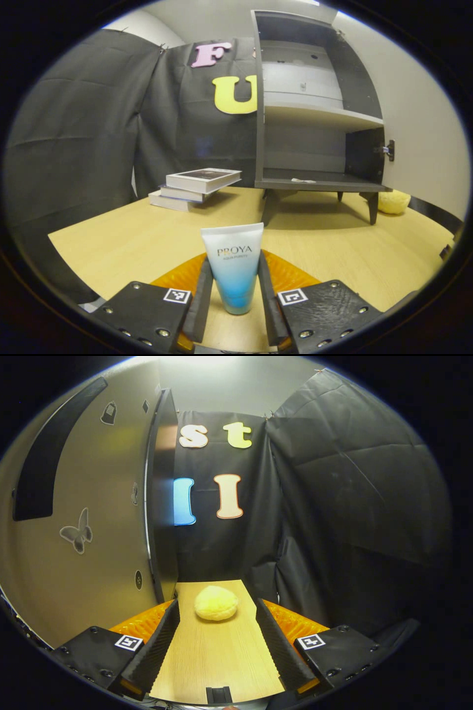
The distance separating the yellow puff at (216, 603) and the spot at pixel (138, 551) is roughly 35.2 cm.
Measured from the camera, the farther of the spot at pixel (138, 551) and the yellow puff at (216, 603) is the yellow puff at (216, 603).
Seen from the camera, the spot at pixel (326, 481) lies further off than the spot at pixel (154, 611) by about 44.6 cm.
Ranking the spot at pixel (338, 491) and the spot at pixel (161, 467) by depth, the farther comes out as the spot at pixel (338, 491).
